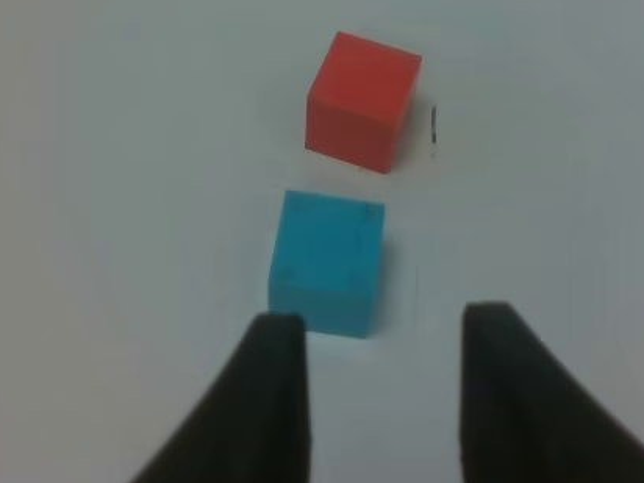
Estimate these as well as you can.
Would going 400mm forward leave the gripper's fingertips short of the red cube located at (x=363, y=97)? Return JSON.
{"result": false}
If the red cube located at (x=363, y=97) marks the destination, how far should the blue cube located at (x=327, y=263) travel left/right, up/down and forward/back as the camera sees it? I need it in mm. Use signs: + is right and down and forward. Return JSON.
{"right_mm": 14, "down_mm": -63, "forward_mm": 43}
